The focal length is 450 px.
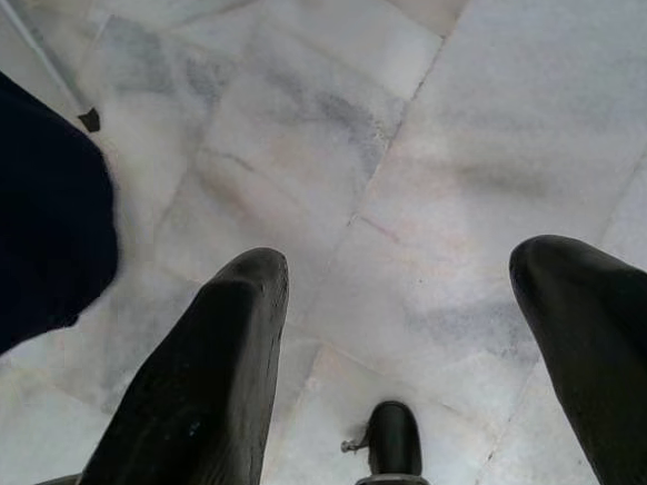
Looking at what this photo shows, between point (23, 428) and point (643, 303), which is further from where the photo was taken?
point (23, 428)

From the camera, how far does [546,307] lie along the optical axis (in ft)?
0.281

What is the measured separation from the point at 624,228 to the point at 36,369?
0.914 m

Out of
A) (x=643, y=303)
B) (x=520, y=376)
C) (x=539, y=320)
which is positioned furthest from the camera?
(x=520, y=376)

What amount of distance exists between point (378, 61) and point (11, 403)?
2.600 ft

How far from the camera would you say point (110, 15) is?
2.528ft

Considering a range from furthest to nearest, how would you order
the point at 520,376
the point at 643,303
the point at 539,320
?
the point at 520,376 > the point at 539,320 > the point at 643,303

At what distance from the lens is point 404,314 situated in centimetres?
64.0

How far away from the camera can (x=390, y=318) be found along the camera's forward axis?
25.27 inches

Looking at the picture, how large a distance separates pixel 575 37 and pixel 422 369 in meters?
0.523

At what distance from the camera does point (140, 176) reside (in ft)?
2.380

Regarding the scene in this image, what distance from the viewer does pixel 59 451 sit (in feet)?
2.340

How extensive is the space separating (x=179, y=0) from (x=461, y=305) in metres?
0.665

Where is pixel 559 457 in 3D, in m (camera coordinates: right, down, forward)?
(0.314, 0.286, 0.591)

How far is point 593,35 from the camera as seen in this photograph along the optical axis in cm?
63.1

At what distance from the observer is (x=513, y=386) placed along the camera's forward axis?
1.991 ft

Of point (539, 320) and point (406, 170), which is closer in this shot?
point (539, 320)

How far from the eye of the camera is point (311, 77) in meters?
0.691

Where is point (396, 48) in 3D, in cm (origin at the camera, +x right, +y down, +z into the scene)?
(11.0, -29.2, 67.2)

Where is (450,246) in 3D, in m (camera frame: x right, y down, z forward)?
(0.182, 0.006, 0.638)

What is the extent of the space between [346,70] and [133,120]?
0.354m

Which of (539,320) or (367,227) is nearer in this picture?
(539,320)

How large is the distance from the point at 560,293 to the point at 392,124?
2.017ft
